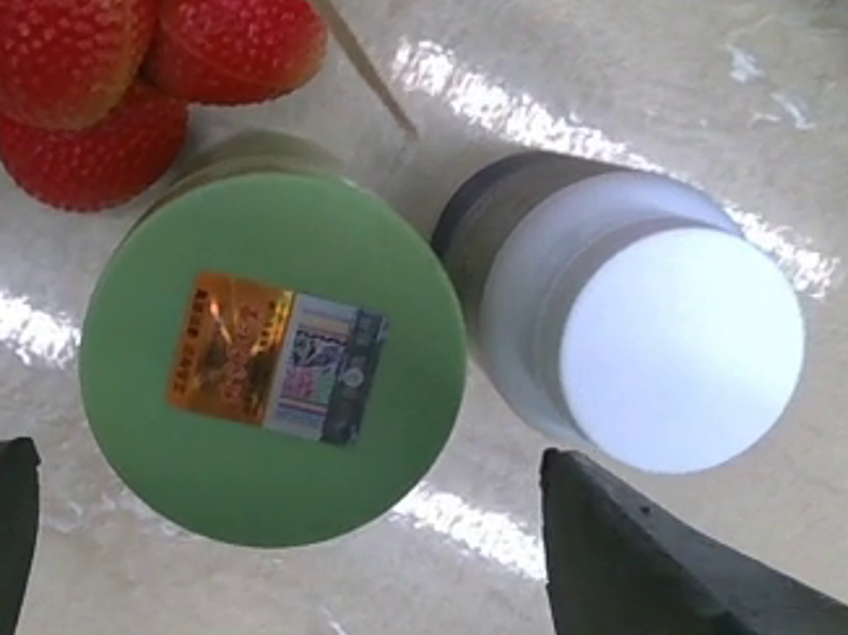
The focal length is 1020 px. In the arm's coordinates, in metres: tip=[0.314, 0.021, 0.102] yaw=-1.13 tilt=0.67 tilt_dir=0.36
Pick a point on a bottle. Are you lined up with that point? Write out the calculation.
Bottle: at (633, 326)
Spot straight below the gripper: (285, 469)
Gap right in the image ≈ 0.051 m
Gap up in the image ≈ 0.021 m
Image right, in the arm's axes = (cos(yaw), sin(yaw)) = (cos(-1.13), sin(-1.13)) = (0.427, -0.904)
Image up, in the arm's axes = (-sin(yaw), cos(yaw)) = (0.904, 0.427)
Move = gap right · image right + gap up · image up = 0.051 · (0.427, -0.904) + 0.021 · (0.904, 0.427) = (0.041, -0.037) m
New position = tip + move = (0.314, 0.021) + (0.041, -0.037) = (0.355, -0.016) m
Length of the move = √(0.041² + (-0.037)²) = 0.055 m
Lined up (within 0.02 m)? 0.055 ≥ 0.02, so no
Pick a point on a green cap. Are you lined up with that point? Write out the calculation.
Green cap: at (277, 352)
Spot straight below the gripper: (285, 469)
Gap right in the image ≈ -0.002 m
Gap up in the image ≈ 0.021 m
Image right, in the arm's axes = (cos(yaw), sin(yaw)) = (cos(-1.13), sin(-1.13)) = (0.427, -0.904)
Image up, in the arm's axes = (-sin(yaw), cos(yaw)) = (0.904, 0.427)
Move = gap right · image right + gap up · image up = -0.002 · (0.427, -0.904) + 0.021 · (0.904, 0.427) = (0.018, 0.011) m
New position = tip + move = (0.314, 0.021) + (0.018, 0.011) = (0.332, 0.032) m
Length of the move = √(0.018² + 0.011²) = 0.021 m
Lined up (within 0.02 m)? 0.021 ≥ 0.02, so no
